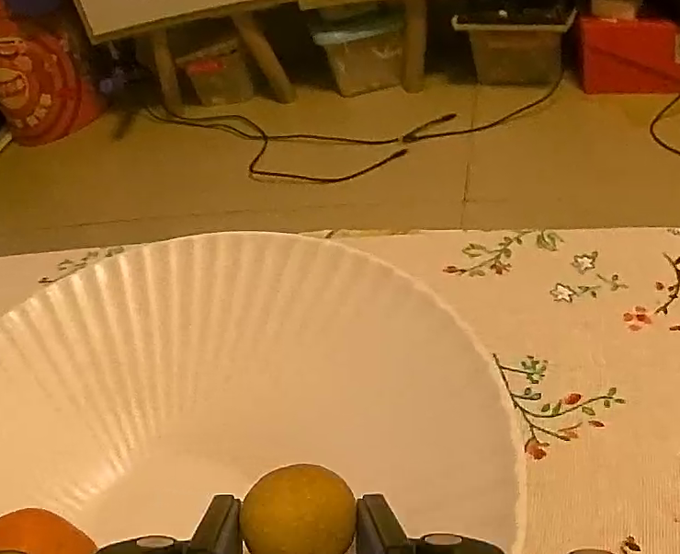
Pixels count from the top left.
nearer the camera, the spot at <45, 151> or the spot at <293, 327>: The spot at <293, 327>
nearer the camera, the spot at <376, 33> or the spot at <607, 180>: The spot at <607, 180>
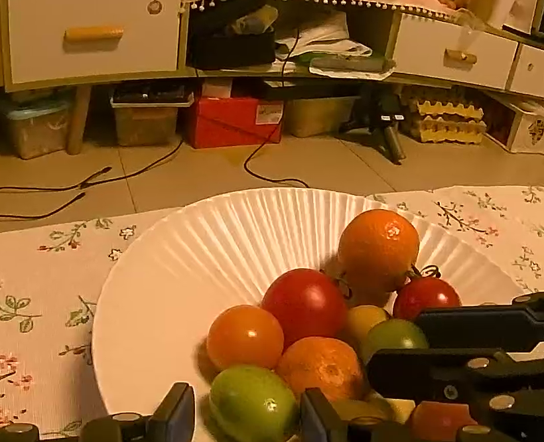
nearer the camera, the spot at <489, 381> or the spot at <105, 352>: The spot at <489, 381>
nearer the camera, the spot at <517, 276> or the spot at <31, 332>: The spot at <31, 332>
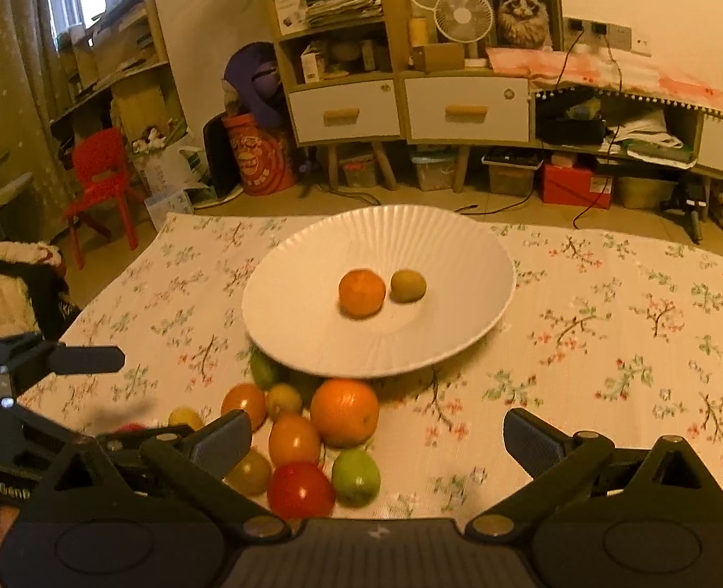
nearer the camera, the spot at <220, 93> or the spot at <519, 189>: The spot at <519, 189>
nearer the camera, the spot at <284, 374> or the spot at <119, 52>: The spot at <284, 374>
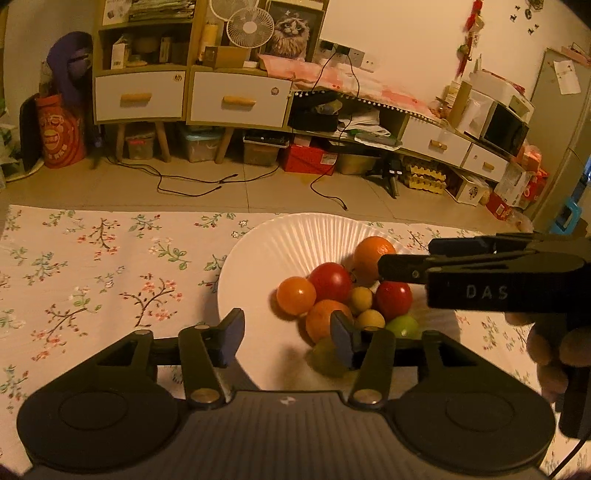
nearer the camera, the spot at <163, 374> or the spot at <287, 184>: The spot at <163, 374>
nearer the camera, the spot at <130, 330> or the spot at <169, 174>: The spot at <130, 330>
